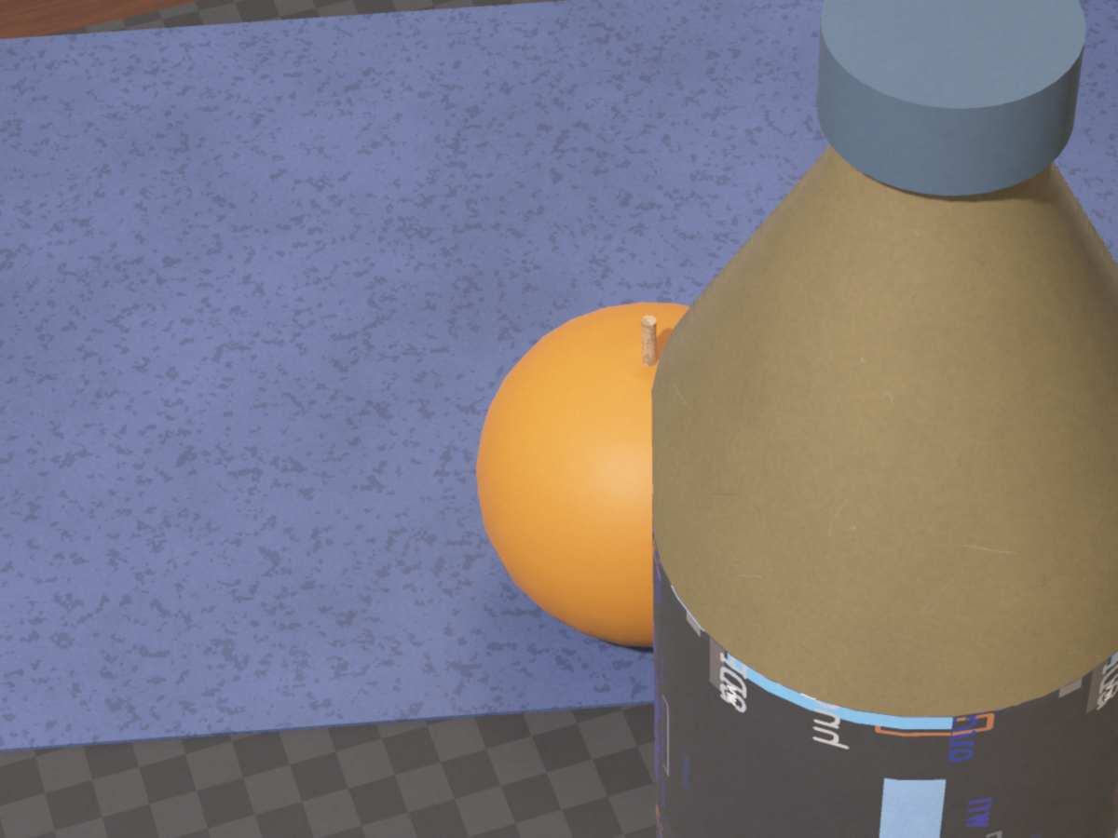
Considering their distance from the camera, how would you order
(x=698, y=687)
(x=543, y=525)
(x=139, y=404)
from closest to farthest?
1. (x=698, y=687)
2. (x=543, y=525)
3. (x=139, y=404)

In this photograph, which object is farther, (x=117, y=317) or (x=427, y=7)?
(x=427, y=7)

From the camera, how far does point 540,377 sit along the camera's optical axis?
50.9 cm

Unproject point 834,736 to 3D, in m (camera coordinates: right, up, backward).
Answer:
(0.036, -0.041, -0.374)

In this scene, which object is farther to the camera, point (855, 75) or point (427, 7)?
point (427, 7)

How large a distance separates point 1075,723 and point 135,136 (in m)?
0.321

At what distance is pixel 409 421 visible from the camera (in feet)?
1.888

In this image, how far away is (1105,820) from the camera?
40.8 cm

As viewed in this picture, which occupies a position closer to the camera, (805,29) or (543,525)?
(543,525)

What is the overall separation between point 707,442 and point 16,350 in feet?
0.870

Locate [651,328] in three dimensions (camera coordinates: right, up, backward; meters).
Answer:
(0.016, 0.016, -0.496)

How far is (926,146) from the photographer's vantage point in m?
0.324

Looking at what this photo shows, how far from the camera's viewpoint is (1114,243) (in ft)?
1.981

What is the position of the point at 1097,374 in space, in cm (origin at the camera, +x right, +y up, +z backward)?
(6.5, 0.5, -35.0)

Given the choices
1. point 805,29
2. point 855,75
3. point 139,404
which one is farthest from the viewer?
point 805,29

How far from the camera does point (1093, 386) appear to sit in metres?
0.350

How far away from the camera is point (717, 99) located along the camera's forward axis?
0.639 metres

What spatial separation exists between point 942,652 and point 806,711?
23mm

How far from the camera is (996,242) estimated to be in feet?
1.107

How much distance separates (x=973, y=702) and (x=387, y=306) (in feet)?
0.837

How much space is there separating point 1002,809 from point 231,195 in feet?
0.946

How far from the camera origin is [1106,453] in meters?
0.353
